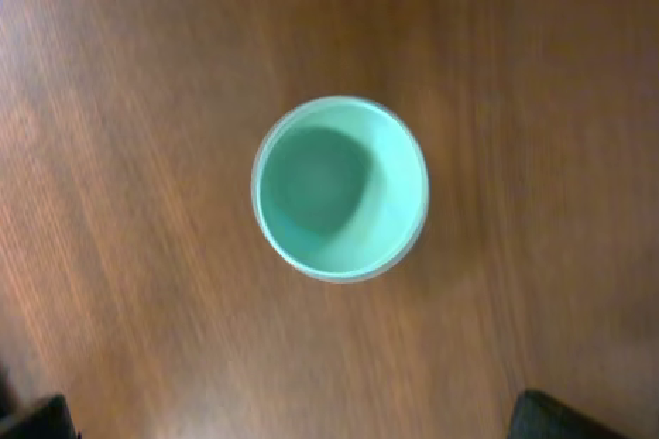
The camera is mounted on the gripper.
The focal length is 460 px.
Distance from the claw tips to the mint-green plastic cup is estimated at 19.7cm.
